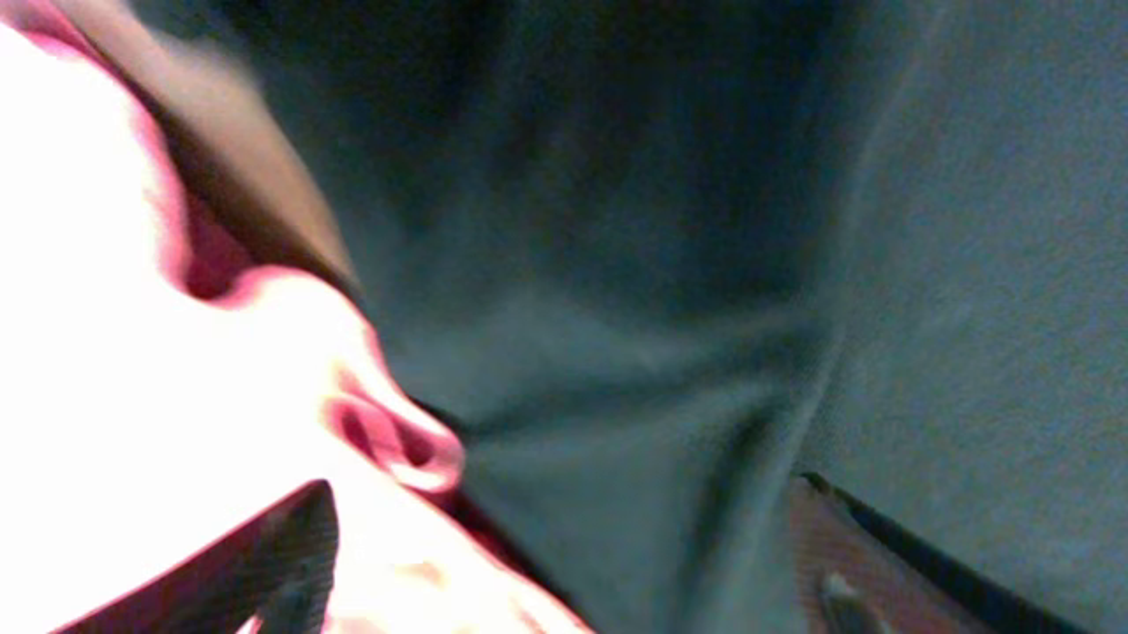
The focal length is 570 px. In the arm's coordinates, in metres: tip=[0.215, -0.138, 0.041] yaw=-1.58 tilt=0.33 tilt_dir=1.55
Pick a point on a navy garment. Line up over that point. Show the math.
Navy garment: pixel (734, 222)
Going straight down, the gripper lands at: (631, 370)
Gap right in the image: about 0.020 m
Gap up in the image: about 0.040 m
Image right, in the arm's axes = (cos(yaw), sin(yaw)) = (cos(-1.58), sin(-1.58)) = (-0.009, -1.000)
Image up, in the arm's axes = (-sin(yaw), cos(yaw)) = (1.000, -0.009)
Move = gap right * image right + gap up * image up = 0.020 * (-0.009, -1.000) + 0.040 * (1.000, -0.009) = (0.040, -0.020) m
New position = tip + move = (0.215, -0.138) + (0.040, -0.020) = (0.255, -0.158) m
Length of the move = sqrt(0.040^2 + (-0.020)^2) = 0.045 m
Already lined up (within 0.02 m)? 0.045 >= 0.02, so no
